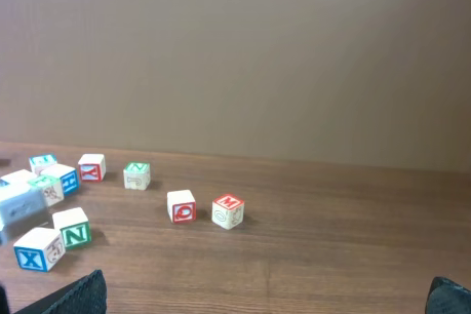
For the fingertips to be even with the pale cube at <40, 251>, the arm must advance 7.2 in.
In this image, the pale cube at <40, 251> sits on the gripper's left.
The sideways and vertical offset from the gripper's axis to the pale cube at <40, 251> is 8.6 in left and 5.2 in down.
